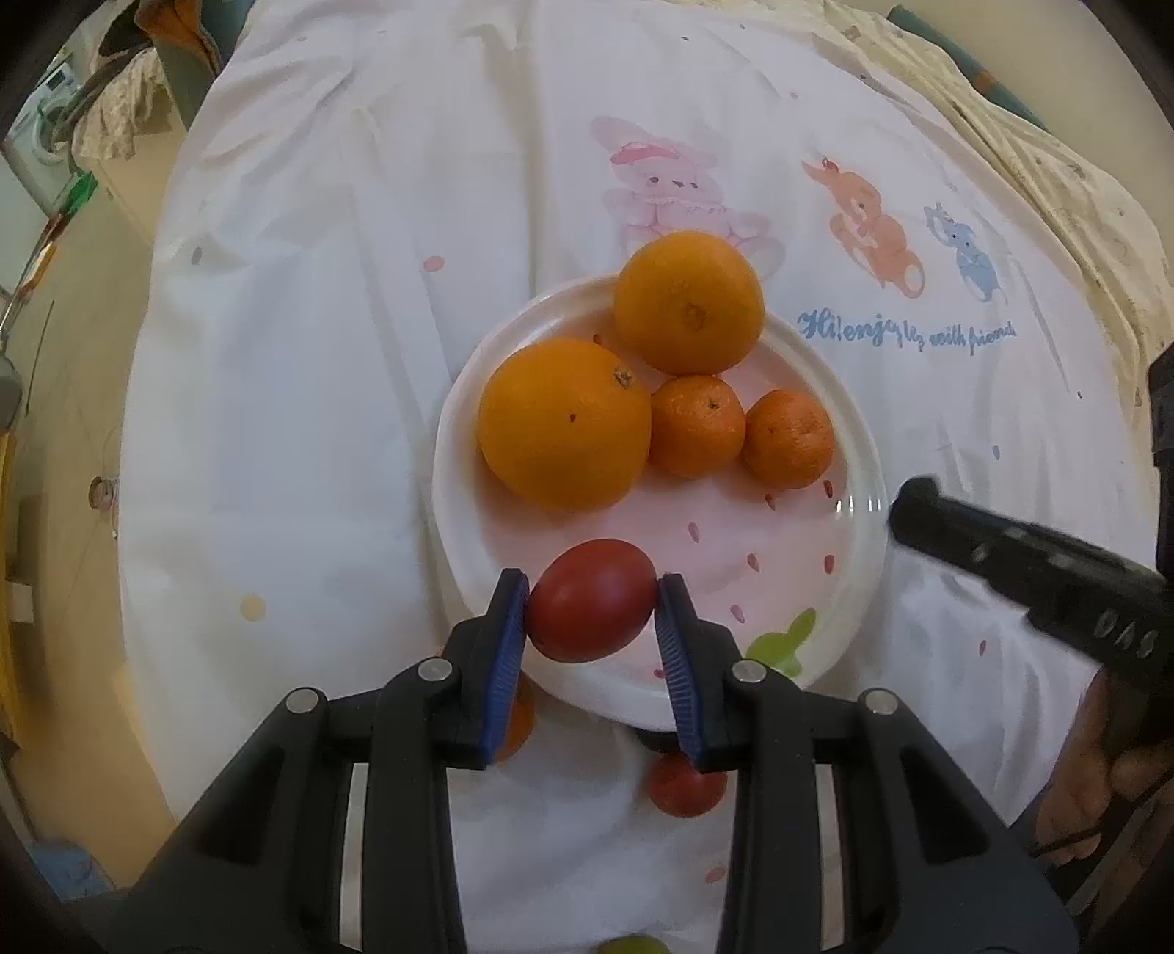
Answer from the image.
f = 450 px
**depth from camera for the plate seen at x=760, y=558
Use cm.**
19.3

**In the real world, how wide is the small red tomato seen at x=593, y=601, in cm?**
3.7

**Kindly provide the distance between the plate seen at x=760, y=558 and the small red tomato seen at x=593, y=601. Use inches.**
4.5

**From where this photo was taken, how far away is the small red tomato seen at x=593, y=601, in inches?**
4.2

